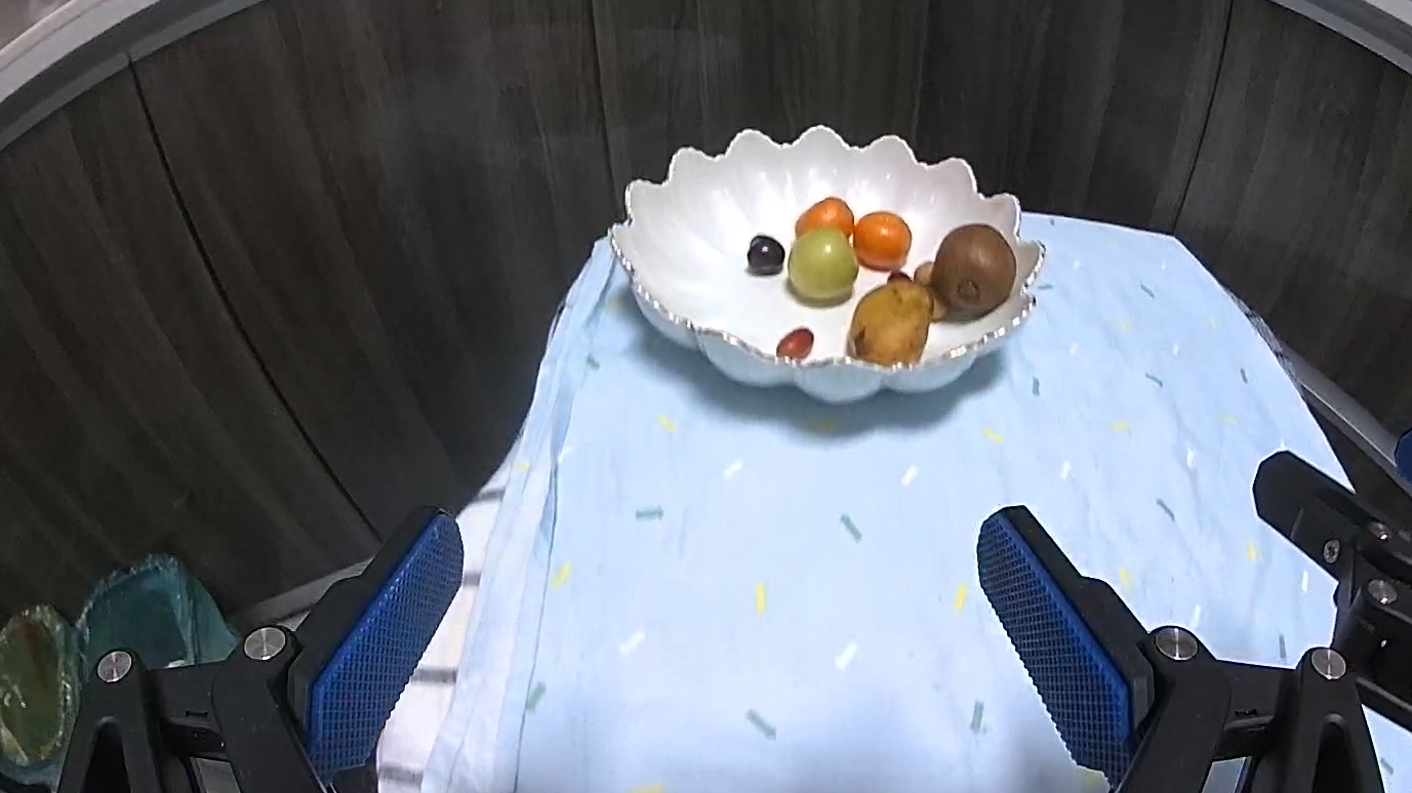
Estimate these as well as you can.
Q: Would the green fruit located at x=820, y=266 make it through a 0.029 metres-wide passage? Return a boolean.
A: False
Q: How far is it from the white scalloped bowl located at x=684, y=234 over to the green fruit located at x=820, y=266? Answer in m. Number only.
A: 0.111
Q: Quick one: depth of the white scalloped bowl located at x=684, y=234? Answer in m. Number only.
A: 0.461
